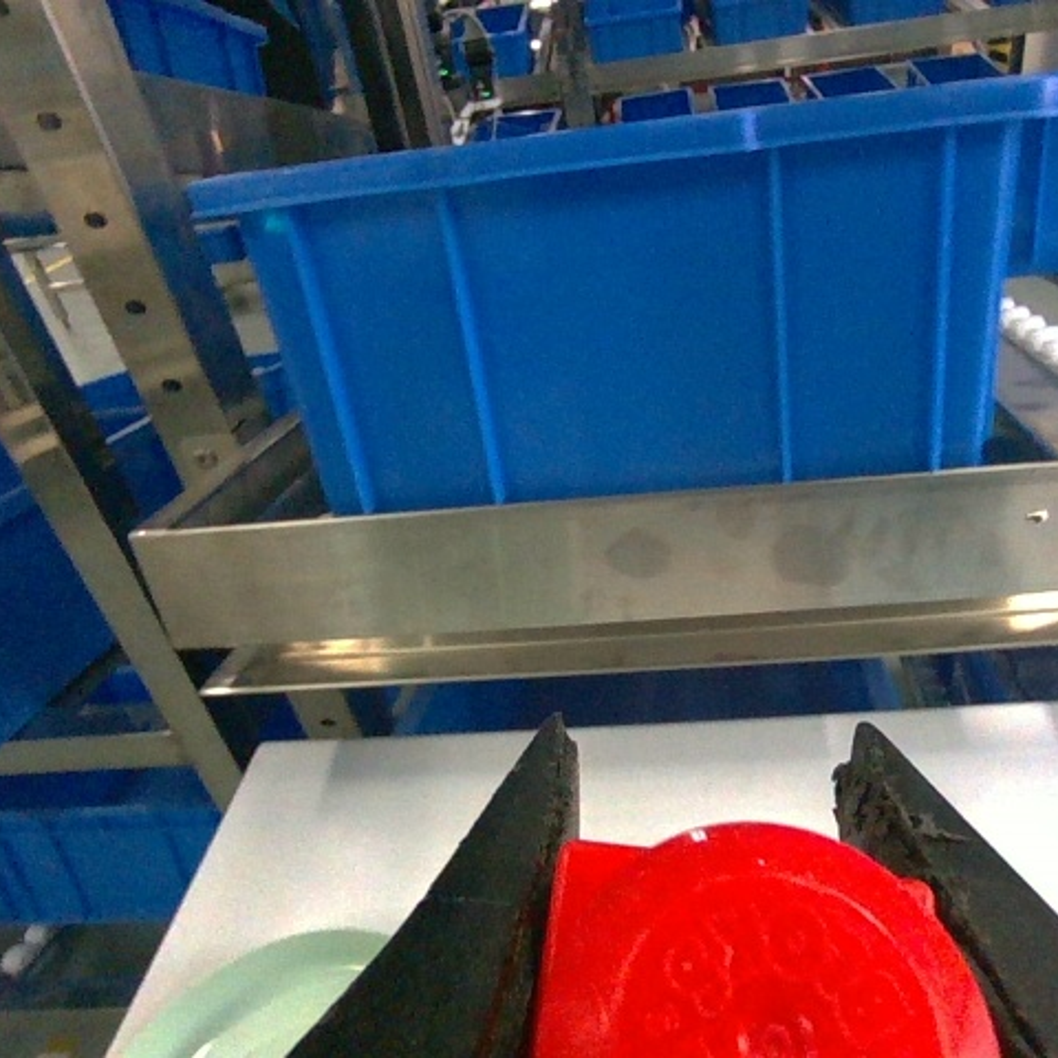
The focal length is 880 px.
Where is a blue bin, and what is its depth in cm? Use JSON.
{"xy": [490, 397], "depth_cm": 37.6}
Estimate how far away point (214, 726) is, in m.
0.564
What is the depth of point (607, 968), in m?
0.065
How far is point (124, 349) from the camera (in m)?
0.496
